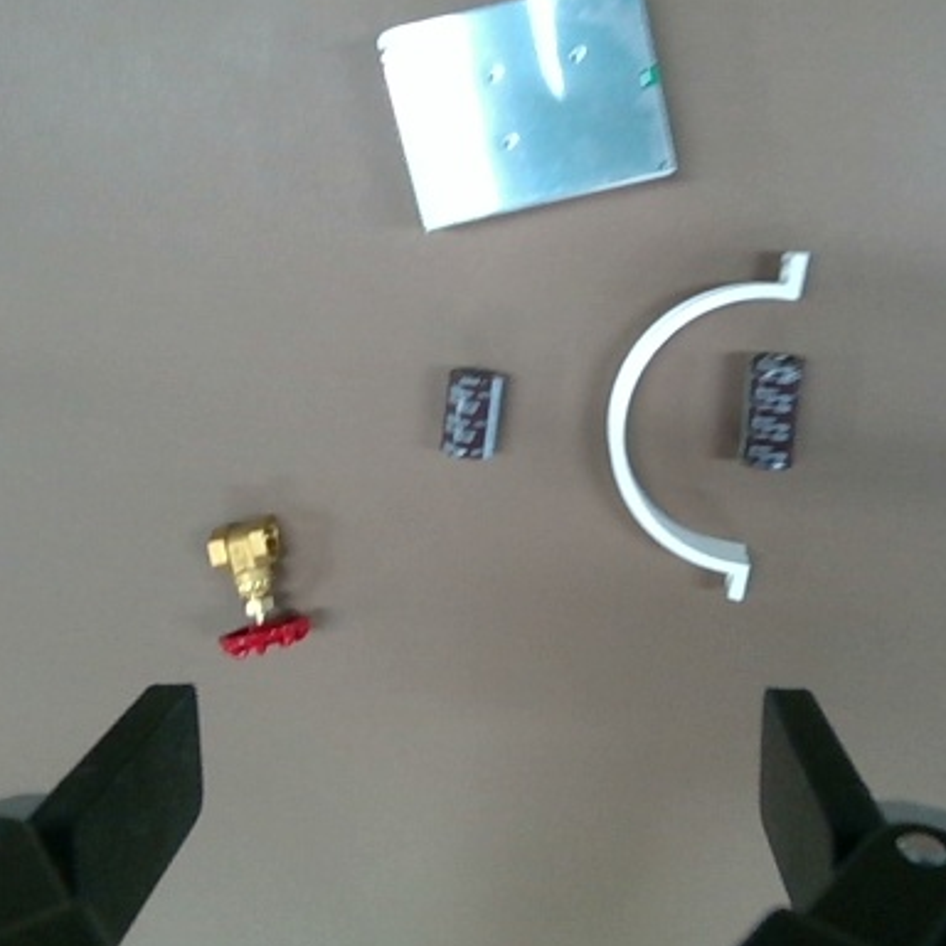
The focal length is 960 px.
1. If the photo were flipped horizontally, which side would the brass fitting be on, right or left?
right
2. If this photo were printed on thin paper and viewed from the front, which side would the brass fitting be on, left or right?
left
